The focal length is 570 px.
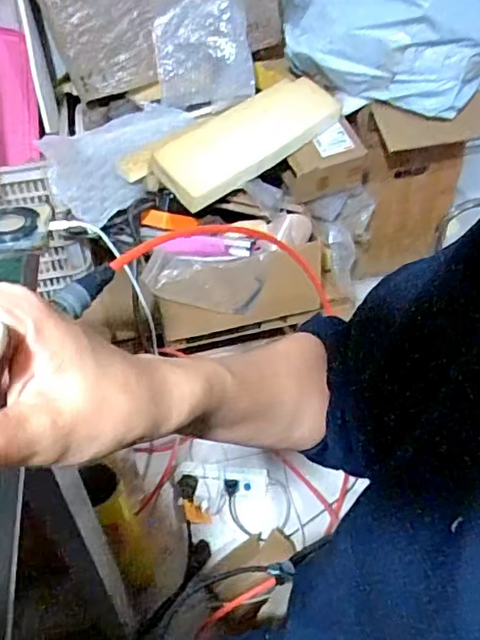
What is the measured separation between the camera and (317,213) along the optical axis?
1.415m

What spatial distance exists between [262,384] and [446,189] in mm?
1393

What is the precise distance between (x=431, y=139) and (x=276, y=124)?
1.248 ft

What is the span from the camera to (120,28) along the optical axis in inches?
53.38

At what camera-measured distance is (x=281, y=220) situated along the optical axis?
51.50 inches

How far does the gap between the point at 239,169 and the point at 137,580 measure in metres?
0.809

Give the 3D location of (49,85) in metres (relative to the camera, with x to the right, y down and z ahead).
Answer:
(-0.471, -0.579, 1.429)

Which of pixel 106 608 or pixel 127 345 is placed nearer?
pixel 106 608

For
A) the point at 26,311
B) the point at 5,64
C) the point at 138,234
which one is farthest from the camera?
the point at 5,64

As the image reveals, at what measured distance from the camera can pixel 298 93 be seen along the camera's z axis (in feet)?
4.254

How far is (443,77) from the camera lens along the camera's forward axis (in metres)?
1.275

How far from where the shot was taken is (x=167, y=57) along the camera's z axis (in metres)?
1.361

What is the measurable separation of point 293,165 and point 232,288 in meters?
0.325

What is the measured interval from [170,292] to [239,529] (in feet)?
1.597

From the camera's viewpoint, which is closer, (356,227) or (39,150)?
(39,150)

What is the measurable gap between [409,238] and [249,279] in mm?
701

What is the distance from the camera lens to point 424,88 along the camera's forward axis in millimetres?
1296

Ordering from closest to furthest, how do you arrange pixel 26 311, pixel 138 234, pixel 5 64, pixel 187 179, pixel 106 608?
pixel 26 311, pixel 106 608, pixel 187 179, pixel 138 234, pixel 5 64

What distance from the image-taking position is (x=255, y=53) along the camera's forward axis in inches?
56.55

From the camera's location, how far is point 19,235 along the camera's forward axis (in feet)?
1.768

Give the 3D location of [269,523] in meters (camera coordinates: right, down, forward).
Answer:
(0.059, 0.401, 1.122)

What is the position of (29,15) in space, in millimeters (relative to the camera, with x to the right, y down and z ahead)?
(-453, -657, 1251)

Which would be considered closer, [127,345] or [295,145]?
[295,145]
